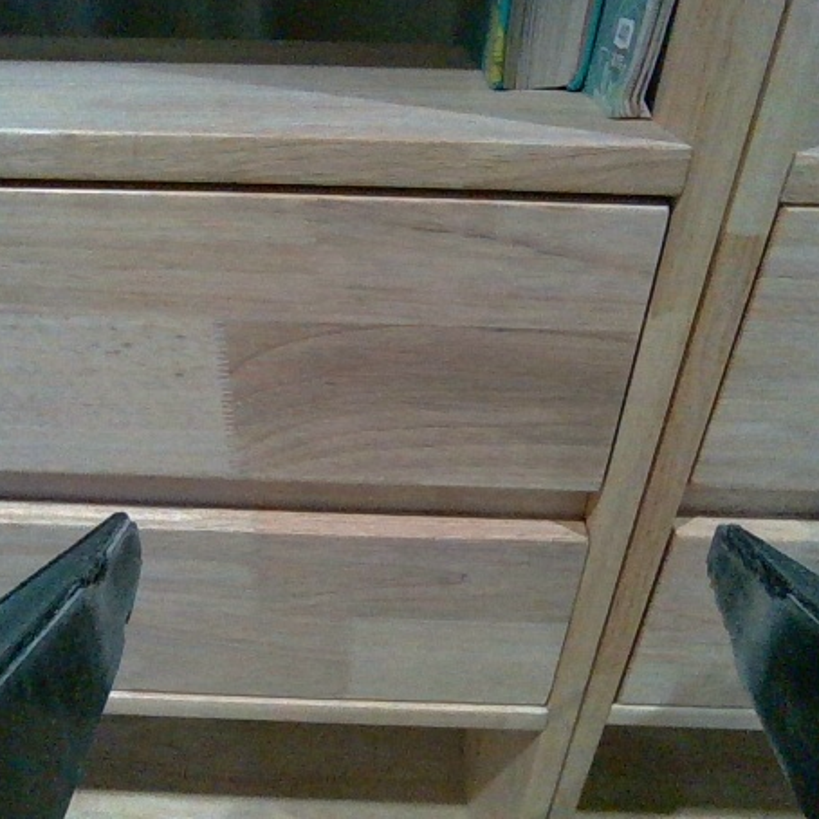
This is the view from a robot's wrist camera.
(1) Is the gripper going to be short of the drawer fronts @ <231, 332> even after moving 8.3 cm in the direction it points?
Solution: Yes
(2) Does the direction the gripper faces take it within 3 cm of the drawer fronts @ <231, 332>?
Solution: No
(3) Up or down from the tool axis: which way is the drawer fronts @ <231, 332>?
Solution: Down
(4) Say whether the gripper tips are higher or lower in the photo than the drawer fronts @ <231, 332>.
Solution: Lower
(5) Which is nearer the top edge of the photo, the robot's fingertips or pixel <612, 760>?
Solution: The robot's fingertips
